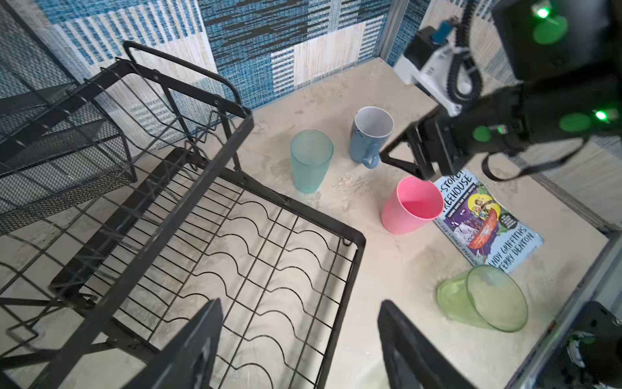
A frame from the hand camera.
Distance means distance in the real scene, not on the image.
the spot at pixel (423, 79) to the spot at pixel (217, 234) dist:
395 millimeters
the spot at pixel (267, 238) z distance from camera:
413 millimeters
lens-to-spot at pixel (217, 234) distance:
416 millimeters
viewer distance to the spot at pixel (456, 198):
458 millimeters
farther from camera (the spot at pixel (340, 300) vs the spot at pixel (380, 222)):
the spot at pixel (380, 222)
